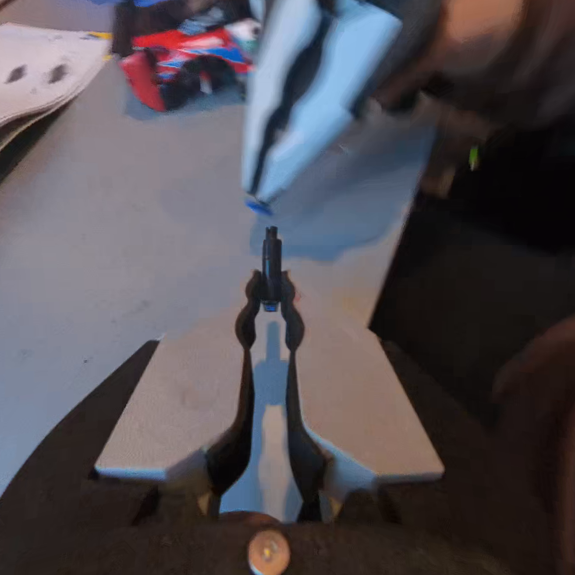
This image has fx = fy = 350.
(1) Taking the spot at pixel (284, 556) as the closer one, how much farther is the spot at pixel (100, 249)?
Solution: 19.9 cm
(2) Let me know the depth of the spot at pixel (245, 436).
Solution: 7.2 cm
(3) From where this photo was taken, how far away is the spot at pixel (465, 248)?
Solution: 33.4 cm
